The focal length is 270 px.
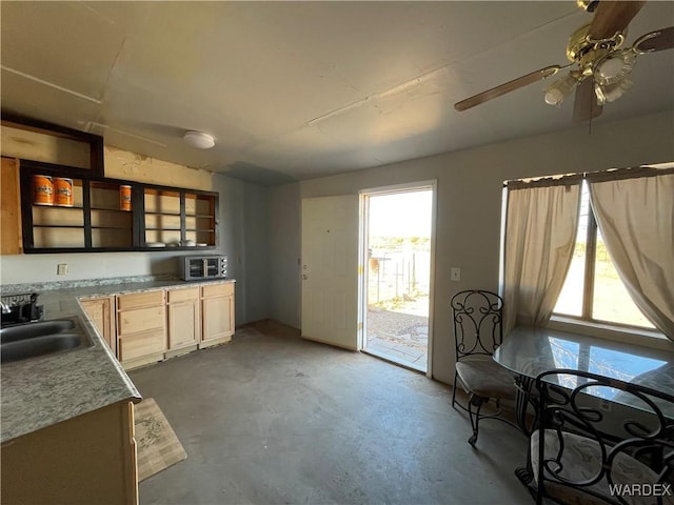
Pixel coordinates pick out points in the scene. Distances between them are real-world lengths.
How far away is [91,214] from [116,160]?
2.32ft

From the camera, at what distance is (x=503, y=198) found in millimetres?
2361

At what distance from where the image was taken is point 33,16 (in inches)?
53.1

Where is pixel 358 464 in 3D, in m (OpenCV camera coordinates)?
(0.14, 1.40, 1.77)

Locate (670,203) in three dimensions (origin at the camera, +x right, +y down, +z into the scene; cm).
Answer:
(214, -31, 172)

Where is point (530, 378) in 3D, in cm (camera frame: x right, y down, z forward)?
(109, 71, 152)

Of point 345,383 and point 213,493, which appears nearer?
point 213,493

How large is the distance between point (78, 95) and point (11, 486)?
2.53 m

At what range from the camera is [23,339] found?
165 cm

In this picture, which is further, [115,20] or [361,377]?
[361,377]

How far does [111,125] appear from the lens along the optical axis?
2.58m

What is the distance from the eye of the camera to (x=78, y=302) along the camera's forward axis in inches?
90.1

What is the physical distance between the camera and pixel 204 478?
1.66 metres

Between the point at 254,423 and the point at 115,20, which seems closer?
the point at 115,20

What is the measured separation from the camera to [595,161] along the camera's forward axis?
6.37ft

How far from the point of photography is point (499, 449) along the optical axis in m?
1.89

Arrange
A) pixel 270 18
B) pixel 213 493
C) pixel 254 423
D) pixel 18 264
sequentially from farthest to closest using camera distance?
pixel 18 264
pixel 254 423
pixel 213 493
pixel 270 18

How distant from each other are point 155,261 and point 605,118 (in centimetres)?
468

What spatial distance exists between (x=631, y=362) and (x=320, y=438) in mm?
2047

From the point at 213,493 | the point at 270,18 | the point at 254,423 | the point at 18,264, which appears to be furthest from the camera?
the point at 18,264

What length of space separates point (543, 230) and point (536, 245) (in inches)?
5.1

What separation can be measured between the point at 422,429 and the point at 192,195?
3843 mm

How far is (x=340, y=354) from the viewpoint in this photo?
3.46 meters
